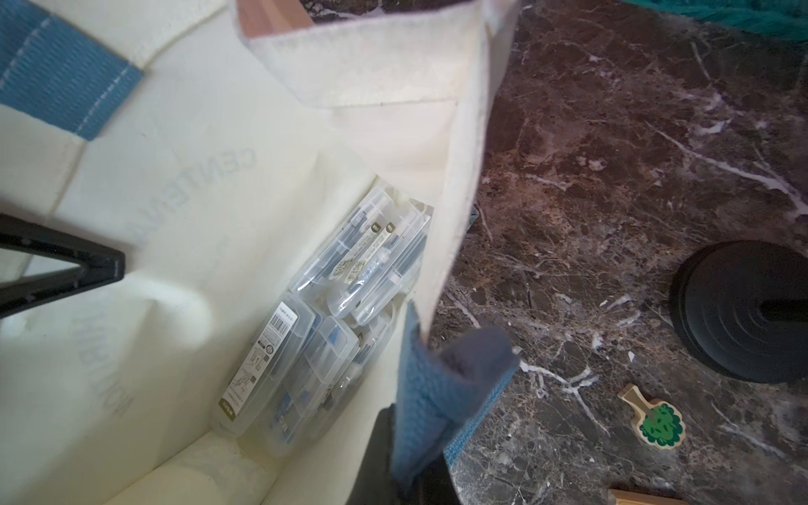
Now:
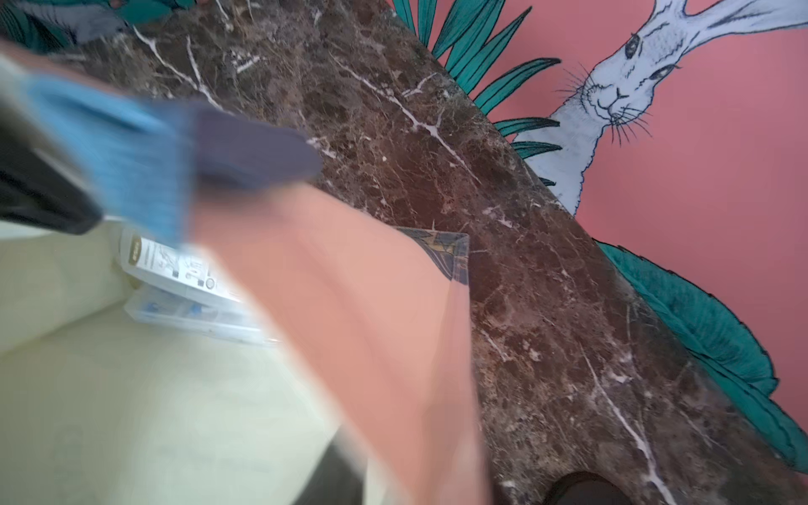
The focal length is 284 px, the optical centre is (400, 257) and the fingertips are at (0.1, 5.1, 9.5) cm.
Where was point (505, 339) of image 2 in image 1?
[556, 169]
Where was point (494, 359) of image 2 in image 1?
[553, 194]
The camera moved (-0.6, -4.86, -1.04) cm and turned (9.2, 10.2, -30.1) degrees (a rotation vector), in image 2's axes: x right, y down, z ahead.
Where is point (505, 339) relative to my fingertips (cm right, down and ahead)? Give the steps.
In image 1: (556, 169)
Lens distortion: small, but non-square pixels can throw off triangulation
Depth ≈ 32.9 cm
Right of the camera ≈ 12.2 cm
Down from the camera ≈ 8.9 cm
Offset = (right, down, depth) - fingertips = (12.2, 8.9, 32.9) - (0.1, 5.1, 9.5) = (12.1, 3.8, 23.4) cm
Would the fingertips close on that exact spot? no
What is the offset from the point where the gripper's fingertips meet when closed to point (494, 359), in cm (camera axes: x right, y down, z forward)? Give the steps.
In image 1: (553, 194)
Lens distortion: small, but non-square pixels can throw off triangulation
Depth ≈ 32.2 cm
Right of the camera ≈ 10.8 cm
Down from the camera ≈ 10.7 cm
Offset = (right, down, depth) - fingertips = (10.8, 10.7, 32.2) - (0.1, 5.1, 9.5) = (10.7, 5.6, 22.7) cm
Would the fingertips close on that exact spot? no
